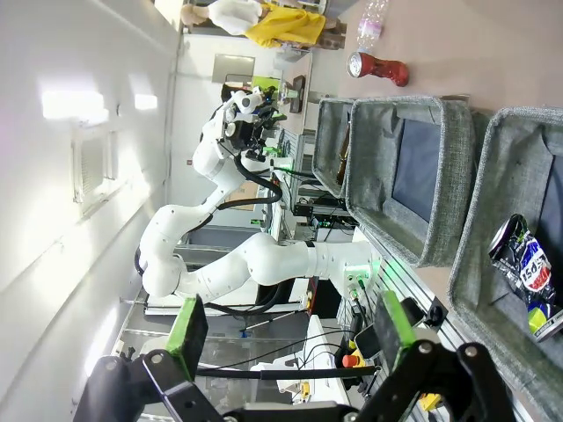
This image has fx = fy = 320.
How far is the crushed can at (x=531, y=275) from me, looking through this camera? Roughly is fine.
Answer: about 0.2 m
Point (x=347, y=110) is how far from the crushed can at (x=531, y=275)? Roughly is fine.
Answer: about 0.7 m
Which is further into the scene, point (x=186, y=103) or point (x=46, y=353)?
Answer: point (x=186, y=103)
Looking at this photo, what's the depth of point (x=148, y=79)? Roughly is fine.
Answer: about 4.0 m
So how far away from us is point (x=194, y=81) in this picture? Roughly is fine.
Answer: about 5.4 m
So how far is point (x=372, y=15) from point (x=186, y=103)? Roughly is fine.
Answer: about 5.4 m
